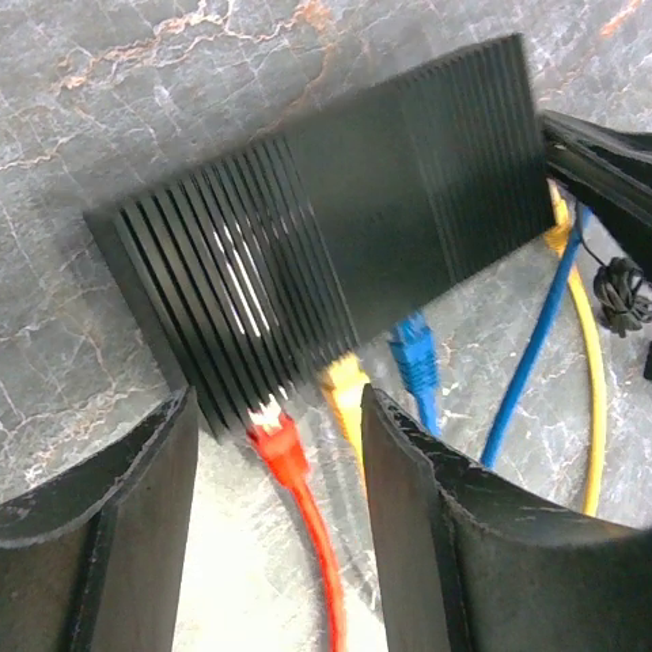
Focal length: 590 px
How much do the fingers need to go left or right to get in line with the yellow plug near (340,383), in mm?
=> right: 19
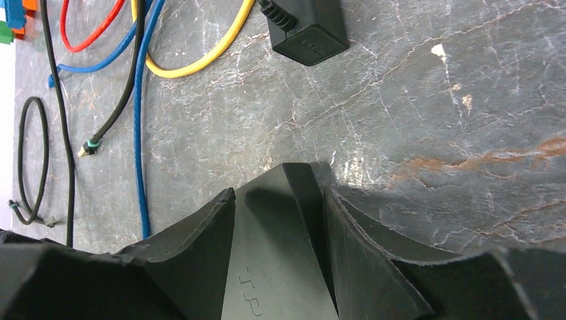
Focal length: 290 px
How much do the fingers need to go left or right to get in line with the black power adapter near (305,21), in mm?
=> right: 11
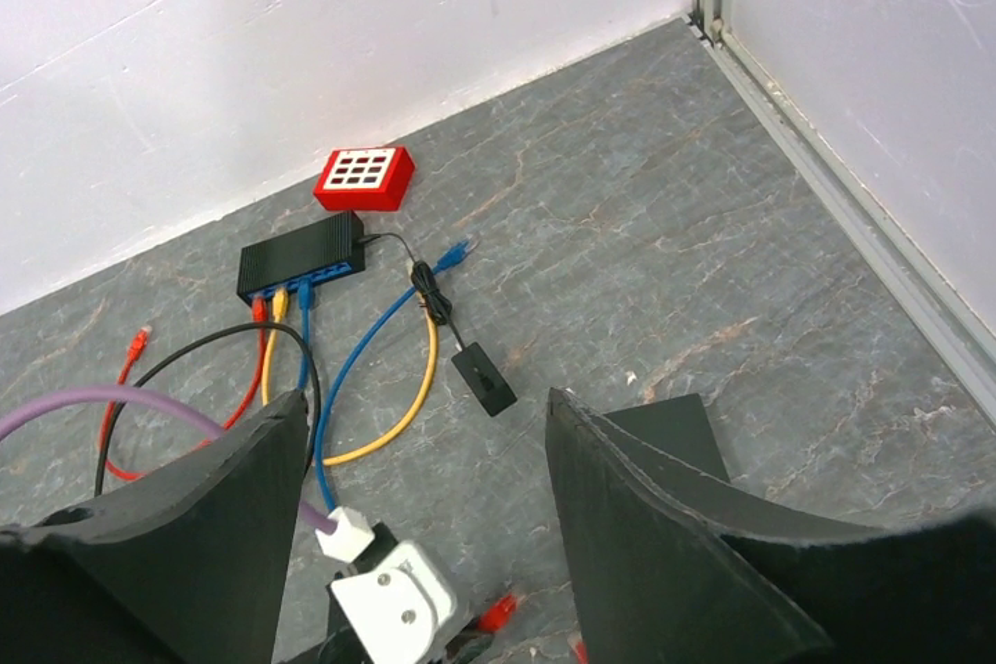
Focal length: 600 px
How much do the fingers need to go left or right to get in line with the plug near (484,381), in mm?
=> right: 41
